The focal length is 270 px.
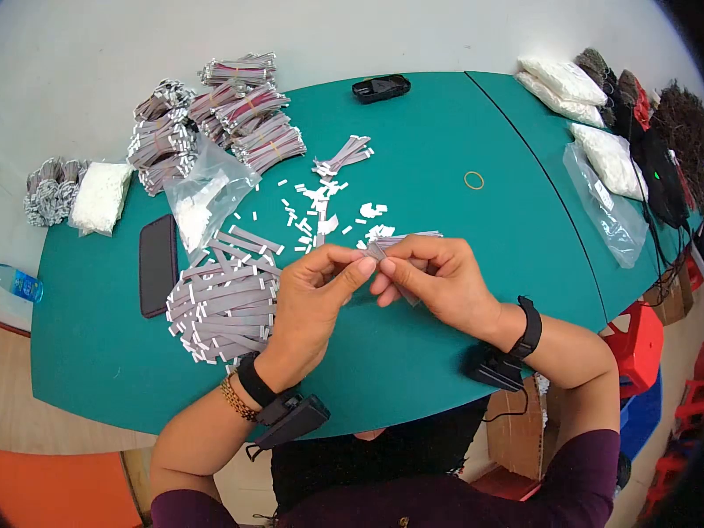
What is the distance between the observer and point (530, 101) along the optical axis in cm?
45.1

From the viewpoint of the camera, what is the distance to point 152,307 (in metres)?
0.30

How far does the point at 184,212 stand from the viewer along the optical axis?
0.35 meters

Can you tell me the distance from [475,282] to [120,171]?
606 millimetres

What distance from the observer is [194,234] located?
1.132 ft

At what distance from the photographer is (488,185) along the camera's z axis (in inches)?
14.35

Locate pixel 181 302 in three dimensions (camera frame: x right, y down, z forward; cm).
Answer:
(-21.6, 5.2, 29.3)

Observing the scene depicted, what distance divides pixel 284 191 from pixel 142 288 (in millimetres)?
265

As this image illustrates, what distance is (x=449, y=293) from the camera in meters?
0.22

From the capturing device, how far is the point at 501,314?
0.22 m

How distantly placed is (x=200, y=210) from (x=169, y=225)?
0.223 feet

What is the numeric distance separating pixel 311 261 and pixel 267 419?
0.485 ft

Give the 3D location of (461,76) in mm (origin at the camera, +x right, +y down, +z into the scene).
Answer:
(269, -432, 483)

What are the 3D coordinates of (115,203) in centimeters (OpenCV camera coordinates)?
(-44.6, -11.3, 35.8)

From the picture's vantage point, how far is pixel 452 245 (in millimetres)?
219

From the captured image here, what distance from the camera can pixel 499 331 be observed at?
220mm

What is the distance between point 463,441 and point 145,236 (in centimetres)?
67.1
